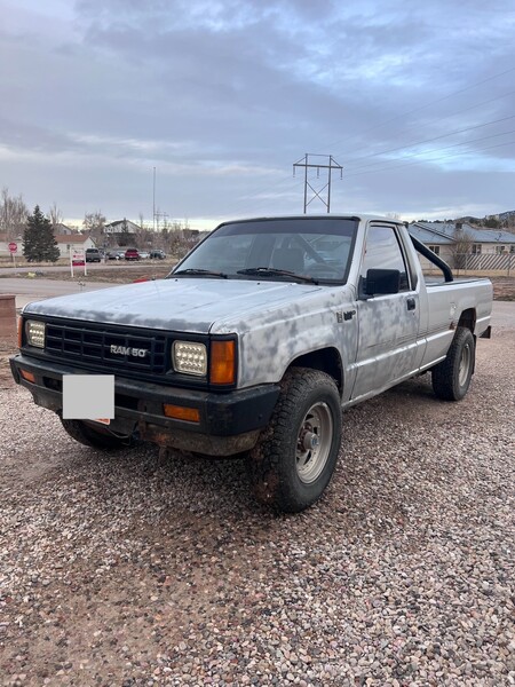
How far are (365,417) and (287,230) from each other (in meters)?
2.07

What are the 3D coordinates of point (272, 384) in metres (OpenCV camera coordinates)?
(0.08, 0.22, 2.95)

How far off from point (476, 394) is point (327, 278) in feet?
11.5

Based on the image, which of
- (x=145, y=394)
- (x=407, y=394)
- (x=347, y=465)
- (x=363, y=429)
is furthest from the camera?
(x=407, y=394)

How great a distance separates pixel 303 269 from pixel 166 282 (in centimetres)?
106

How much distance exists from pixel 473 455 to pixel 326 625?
2506 millimetres

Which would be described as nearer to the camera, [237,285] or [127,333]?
[127,333]

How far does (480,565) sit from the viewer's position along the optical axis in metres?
2.82

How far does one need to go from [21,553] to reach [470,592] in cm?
228

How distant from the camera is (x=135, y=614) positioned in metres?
2.42

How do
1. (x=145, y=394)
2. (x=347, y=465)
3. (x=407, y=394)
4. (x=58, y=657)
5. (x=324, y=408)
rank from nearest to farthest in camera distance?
(x=58, y=657) → (x=145, y=394) → (x=324, y=408) → (x=347, y=465) → (x=407, y=394)

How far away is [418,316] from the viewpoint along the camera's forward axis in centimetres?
472

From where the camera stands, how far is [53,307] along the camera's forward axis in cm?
347

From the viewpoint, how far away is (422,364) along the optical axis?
5.08m

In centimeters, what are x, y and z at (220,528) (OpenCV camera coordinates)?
(-21, 107, 314)

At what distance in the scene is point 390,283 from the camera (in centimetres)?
371

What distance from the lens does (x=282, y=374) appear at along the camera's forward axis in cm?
300

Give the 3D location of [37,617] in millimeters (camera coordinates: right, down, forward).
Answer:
(-969, 1205, 2396)

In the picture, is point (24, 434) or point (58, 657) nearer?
point (58, 657)

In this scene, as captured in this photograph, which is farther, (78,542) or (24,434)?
(24,434)

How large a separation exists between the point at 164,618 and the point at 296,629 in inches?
22.9

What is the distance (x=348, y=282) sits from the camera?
3754 mm

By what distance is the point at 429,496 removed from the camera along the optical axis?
11.9 ft
